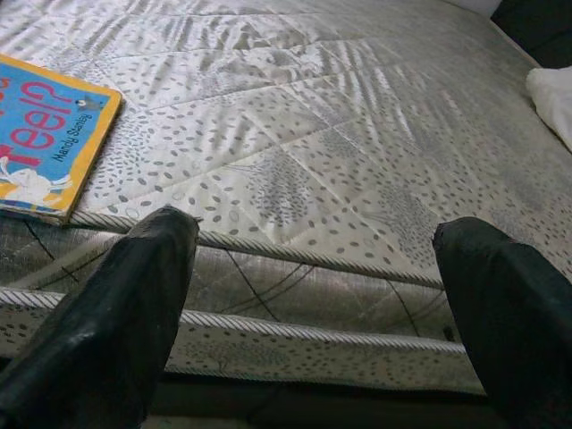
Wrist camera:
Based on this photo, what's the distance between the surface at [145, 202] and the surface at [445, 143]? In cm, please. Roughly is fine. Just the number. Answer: 44
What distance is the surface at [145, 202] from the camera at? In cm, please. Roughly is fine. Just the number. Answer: 28
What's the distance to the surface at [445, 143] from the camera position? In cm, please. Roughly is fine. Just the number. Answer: 53
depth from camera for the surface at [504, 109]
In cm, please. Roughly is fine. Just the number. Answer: 75
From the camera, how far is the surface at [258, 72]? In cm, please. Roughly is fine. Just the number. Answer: 48
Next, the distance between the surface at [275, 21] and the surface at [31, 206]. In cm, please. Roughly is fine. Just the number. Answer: 53
